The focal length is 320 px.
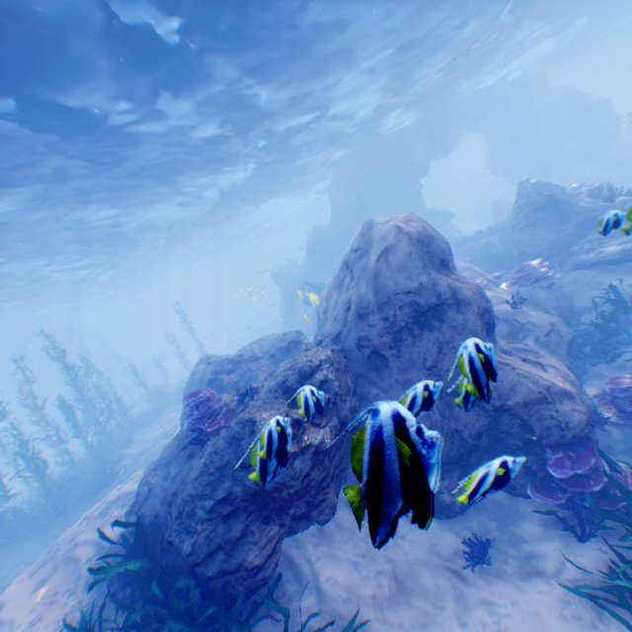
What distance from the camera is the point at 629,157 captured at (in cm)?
2691

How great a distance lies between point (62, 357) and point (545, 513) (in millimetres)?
23860

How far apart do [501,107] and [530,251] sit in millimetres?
23718

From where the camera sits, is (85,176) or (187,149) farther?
(187,149)

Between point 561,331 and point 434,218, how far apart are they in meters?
25.9

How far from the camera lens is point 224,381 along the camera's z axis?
1017 cm

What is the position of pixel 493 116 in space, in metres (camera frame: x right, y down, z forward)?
(16.81, -18.96, 29.97)

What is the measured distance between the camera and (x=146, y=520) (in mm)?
6230

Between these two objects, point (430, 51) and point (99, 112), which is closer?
point (99, 112)

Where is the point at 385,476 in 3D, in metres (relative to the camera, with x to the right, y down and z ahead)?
(0.32, 0.75, 1.47)

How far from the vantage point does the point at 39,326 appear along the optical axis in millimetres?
33188

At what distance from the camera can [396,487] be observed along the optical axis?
4.71ft

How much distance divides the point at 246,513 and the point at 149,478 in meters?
3.65

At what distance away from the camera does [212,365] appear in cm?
1063

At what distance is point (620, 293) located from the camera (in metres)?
9.59

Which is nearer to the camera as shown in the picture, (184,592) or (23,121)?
(184,592)

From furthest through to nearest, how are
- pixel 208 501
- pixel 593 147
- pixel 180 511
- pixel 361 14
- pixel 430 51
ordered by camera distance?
pixel 593 147, pixel 430 51, pixel 361 14, pixel 180 511, pixel 208 501

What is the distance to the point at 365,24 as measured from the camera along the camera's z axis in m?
12.2

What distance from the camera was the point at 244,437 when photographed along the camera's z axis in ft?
16.4

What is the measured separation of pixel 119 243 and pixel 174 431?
53.7ft

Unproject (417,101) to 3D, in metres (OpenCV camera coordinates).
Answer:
(7.45, -15.81, 23.27)

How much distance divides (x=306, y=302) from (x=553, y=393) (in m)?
18.6

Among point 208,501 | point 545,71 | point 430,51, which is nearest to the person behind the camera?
point 208,501
